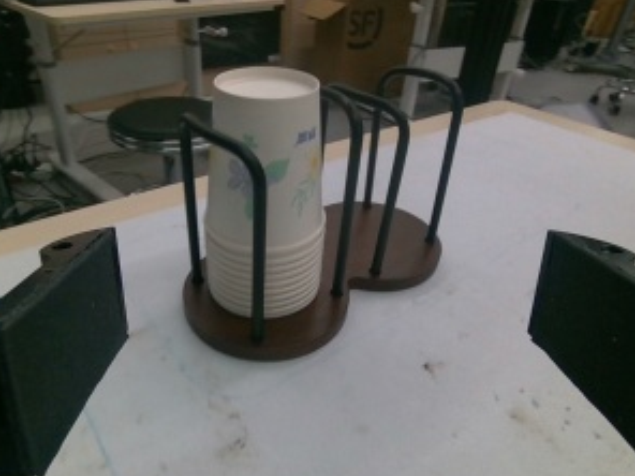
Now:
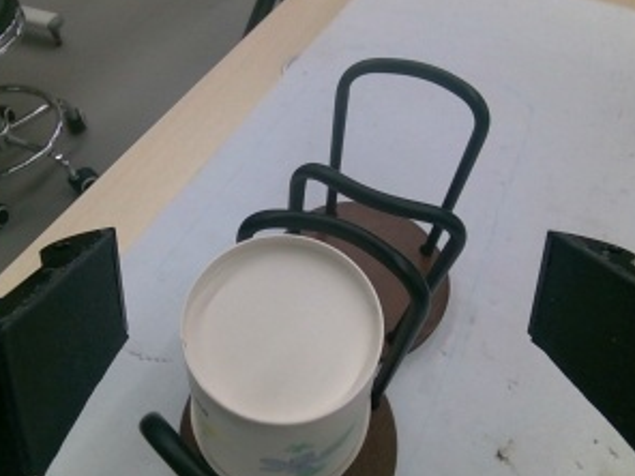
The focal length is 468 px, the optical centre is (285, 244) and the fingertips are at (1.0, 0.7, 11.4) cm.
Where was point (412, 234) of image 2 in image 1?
[416, 226]
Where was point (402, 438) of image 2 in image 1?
[350, 330]
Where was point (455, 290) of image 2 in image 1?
[444, 273]
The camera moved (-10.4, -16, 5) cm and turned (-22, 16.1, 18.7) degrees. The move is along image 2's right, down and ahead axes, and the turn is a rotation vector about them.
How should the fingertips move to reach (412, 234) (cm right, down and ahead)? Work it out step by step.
In image 1: (416, 226)
Lens distortion: small
Corrected for the turn = (416, 226) rotated by (22, -16.1, -18.7) degrees = (244, 16)
Disparity in y = 16 − 234 = -218 px
Pixels from centre = 16 − 244 = -228 px
Depth = (focal length × move down − pixels from centre × move ahead) / disparity = (468 × (-16) − (-228) × 5) / (-218) = (-7488 − (-1140)) / (-218) = -6348 / (-218) = 29.1 cm
Right of the camera = (x − centre x) × depth / focal length = (412 − 285) × 29.1 / 468 = 7.9 cm
Down from the camera = (y − centre y) × depth / focal length = (234 − 244) × 29.1 / 468 = -0.6 cm
Offset = (right, down, depth) − fingertips = (7.9, -0.6, 29.1) − (1.0, 0.7, 11.4) = (6.9, -1.3, 17.7) cm
Would the fingertips close on that exact spot? no
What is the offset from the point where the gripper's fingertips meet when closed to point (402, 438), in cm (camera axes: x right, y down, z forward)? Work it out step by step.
In image 1: (350, 330)
Lens distortion: small
Corrected for the turn = (350, 330) rotated by (22, -16.1, -18.7) degrees = (213, 146)
Disparity in y = 146 − 438 = -292 px
Pixels from centre = 146 − 244 = -98 px
Depth = (focal length × move down − pixels from centre × move ahead) / disparity = (468 × (-16) − (-98) × 5) / (-292) = (-7488 − (-490)) / (-292) = -6998 / (-292) = 24.0 cm
Right of the camera = (x − centre x) × depth / focal length = (402 − 285) × 24.0 / 468 = 6.0 cm
Down from the camera = (y − centre y) × depth / focal length = (438 − 244) × 24.0 / 468 = 9.9 cm
Offset = (right, down, depth) − fingertips = (6.0, 9.9, 24.0) − (1.0, 0.7, 11.4) = (5.0, 9.2, 12.6) cm
Would the fingertips close on that exact spot? no
